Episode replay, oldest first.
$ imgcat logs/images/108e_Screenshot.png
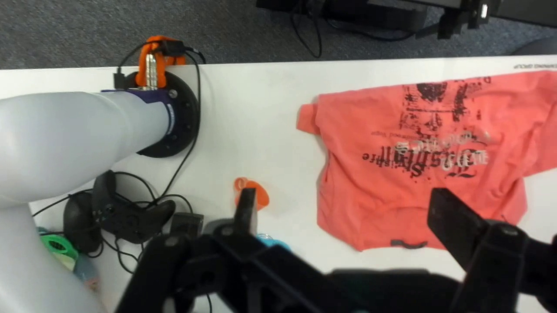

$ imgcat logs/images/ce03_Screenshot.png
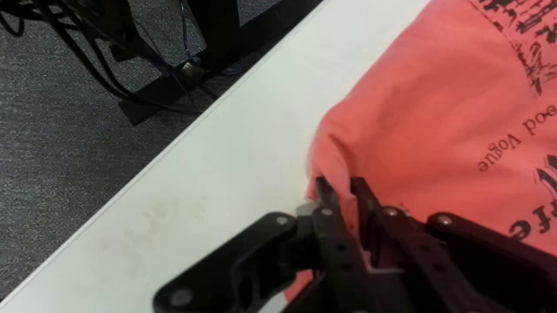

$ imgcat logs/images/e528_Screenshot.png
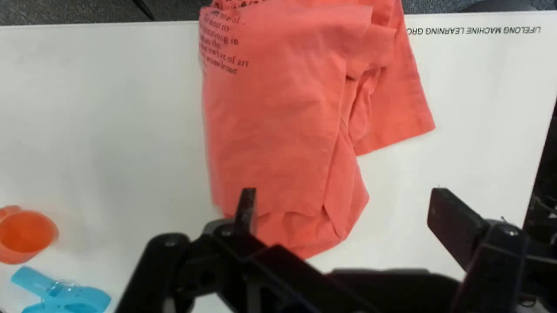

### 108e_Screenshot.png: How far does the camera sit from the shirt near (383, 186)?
58.6 cm

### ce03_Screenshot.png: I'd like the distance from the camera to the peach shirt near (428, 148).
17.0 cm

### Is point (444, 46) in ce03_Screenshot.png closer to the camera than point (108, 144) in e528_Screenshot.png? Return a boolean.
True

